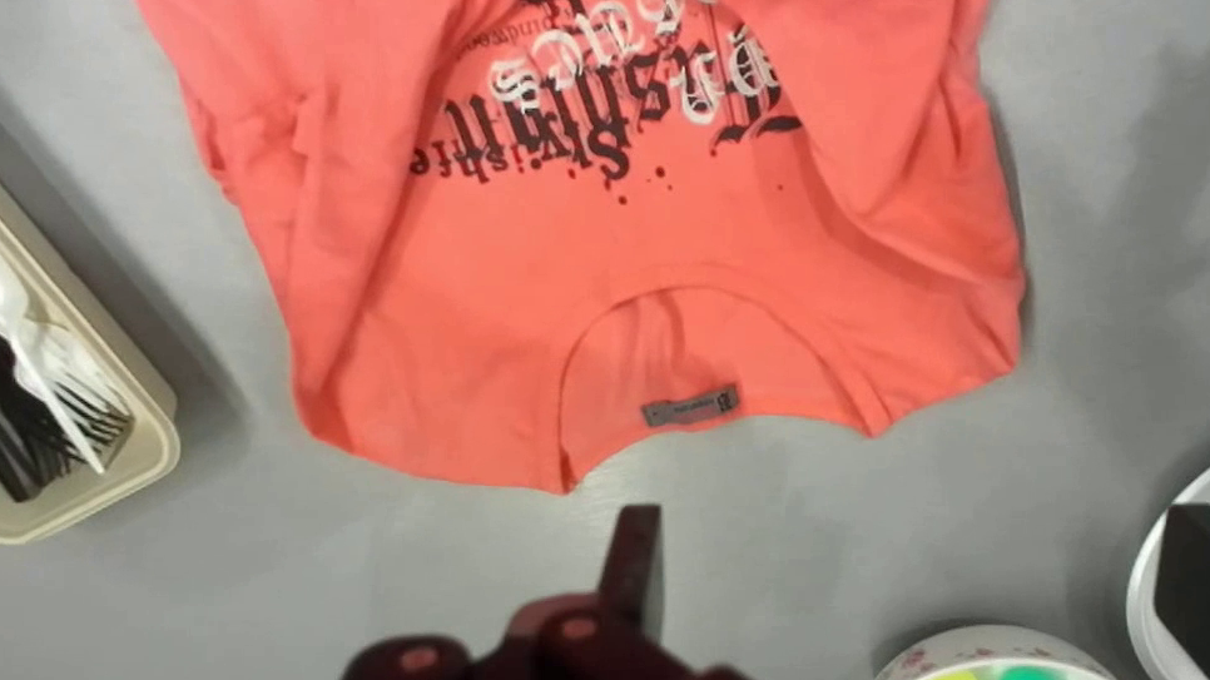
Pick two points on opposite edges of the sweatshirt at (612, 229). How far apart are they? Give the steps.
Real size ≈ 37.5 cm
Edge pixels: (247, 229), (1016, 229)
Size in the image = 1016 - 247 = 769 px
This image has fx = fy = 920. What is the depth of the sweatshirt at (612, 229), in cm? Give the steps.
Distance from the camera = focal length * real size / size in the image = 920 * 37.5 / 769 = 44.9 cm
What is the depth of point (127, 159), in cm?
46.8
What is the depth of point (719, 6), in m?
0.415
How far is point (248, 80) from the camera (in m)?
0.432
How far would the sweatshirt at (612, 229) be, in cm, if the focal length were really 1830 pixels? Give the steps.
Distance from the camera = focal length * real size / size in the image = 1830 * 37.5 / 769 = 89.2 cm
